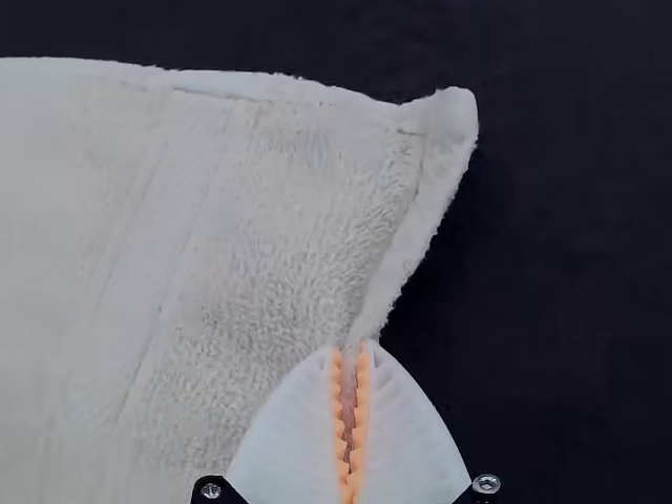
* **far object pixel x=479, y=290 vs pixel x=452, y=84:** Pixel x=452, y=84
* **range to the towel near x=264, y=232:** 14.7 centimetres
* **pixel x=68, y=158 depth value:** 16.8 centimetres
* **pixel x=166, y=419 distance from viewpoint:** 13.5 centimetres
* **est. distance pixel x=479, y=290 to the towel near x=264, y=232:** 5.6 centimetres
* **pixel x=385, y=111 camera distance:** 15.2 centimetres
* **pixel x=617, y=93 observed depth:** 14.6 centimetres
